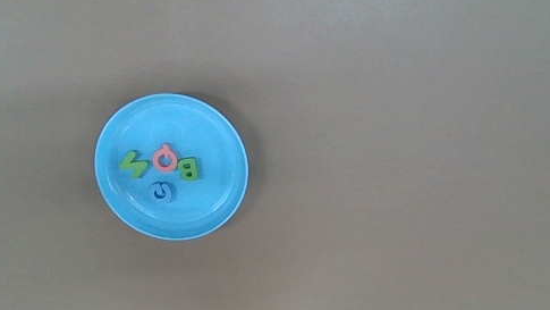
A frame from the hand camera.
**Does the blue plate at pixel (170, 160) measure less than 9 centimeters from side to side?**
no

